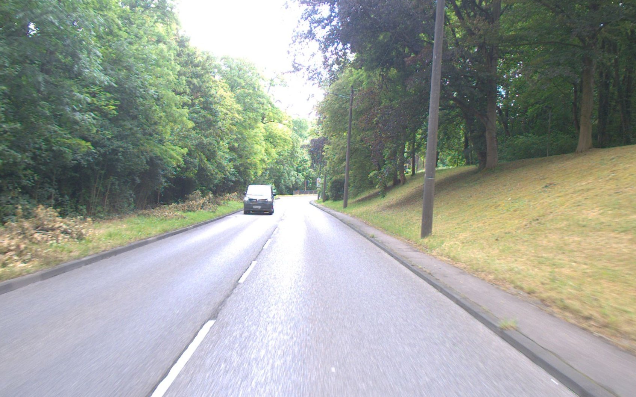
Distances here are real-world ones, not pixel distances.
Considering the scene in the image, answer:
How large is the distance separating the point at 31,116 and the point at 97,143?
4.99 meters

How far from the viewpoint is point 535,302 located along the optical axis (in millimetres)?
8269

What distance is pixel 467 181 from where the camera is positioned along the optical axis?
112ft

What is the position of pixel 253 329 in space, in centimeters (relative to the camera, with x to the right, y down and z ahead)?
(-71, 139, 680)

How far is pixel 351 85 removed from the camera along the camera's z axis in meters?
49.4

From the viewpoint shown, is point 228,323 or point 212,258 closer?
point 228,323

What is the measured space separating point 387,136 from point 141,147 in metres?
15.5

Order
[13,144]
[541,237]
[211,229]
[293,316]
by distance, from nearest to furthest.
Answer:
[293,316] < [541,237] < [13,144] < [211,229]

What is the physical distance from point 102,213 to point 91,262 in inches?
446

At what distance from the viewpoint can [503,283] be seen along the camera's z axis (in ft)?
33.7

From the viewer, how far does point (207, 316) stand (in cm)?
742

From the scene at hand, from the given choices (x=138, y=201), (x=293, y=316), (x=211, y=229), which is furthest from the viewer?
(x=138, y=201)

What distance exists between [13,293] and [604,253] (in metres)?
9.47

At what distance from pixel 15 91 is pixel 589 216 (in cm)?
1533

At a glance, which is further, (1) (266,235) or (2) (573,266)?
(1) (266,235)

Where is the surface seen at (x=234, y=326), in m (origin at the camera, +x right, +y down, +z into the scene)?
(-0.94, 1.38, 6.87)

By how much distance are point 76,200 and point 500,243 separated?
1611 centimetres

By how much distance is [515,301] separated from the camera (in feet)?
27.2

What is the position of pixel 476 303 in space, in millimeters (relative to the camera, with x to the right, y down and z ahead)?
(2140, 1352, 8161)

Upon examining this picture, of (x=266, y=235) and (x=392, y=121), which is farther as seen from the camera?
(x=392, y=121)

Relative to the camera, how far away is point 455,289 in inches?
366

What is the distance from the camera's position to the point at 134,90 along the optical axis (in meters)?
23.1

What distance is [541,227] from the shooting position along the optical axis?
48.7 feet
